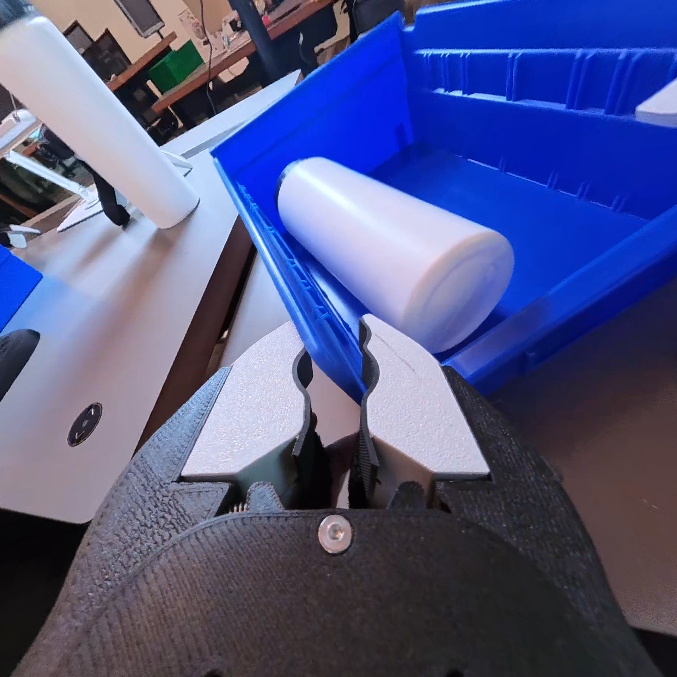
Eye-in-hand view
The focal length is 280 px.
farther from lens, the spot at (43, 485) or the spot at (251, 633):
spot at (43, 485)
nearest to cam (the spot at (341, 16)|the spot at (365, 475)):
spot at (365, 475)
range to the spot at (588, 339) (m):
0.153
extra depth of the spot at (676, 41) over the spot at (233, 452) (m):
0.058
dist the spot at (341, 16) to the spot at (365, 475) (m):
2.755
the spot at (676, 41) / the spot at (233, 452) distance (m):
0.242
